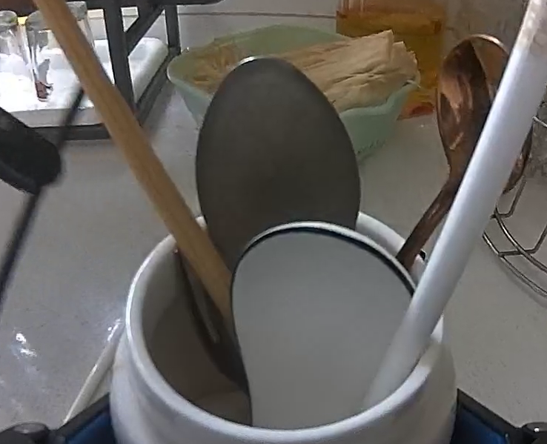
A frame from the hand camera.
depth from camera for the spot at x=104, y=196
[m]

0.352 m

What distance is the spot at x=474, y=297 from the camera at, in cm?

28.1 cm

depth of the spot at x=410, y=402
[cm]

9.1 cm

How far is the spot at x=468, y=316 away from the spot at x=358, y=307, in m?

0.195 m

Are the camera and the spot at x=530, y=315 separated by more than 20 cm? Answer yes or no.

yes

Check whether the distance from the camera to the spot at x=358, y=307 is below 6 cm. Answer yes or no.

no

